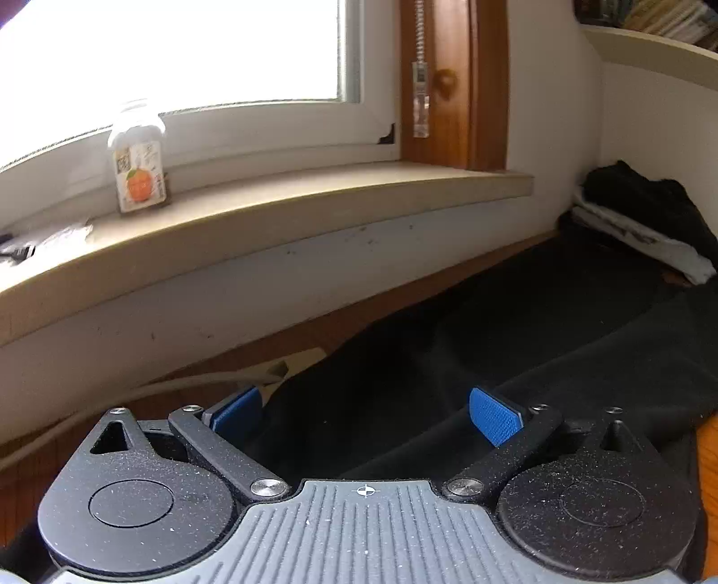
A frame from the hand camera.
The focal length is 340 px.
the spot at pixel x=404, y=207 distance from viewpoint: 25.2 cm
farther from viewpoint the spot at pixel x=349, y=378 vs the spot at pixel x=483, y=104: the spot at pixel x=483, y=104
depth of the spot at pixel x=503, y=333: 25.3 cm
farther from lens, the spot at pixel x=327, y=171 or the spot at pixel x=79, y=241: the spot at pixel x=327, y=171
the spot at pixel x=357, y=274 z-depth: 30.0 cm
